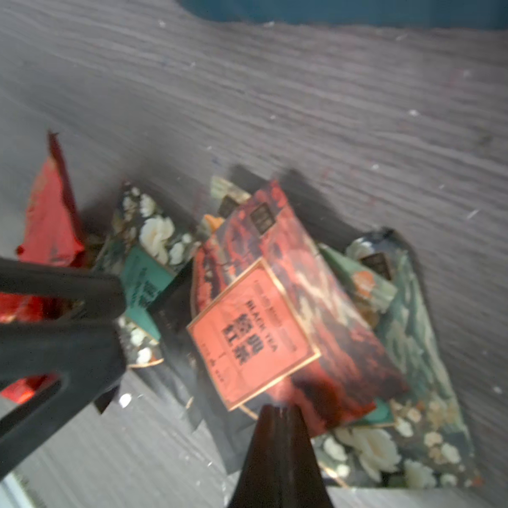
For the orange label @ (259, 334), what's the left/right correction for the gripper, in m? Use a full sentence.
To be in line with the orange label @ (259, 334), the fingertips should slide 0.011 m to the left.

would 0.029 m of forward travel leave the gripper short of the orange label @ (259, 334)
no

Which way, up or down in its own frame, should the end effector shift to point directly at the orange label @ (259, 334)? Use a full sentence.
In the tool frame, pointing straight at the orange label @ (259, 334) requires the gripper to move up.

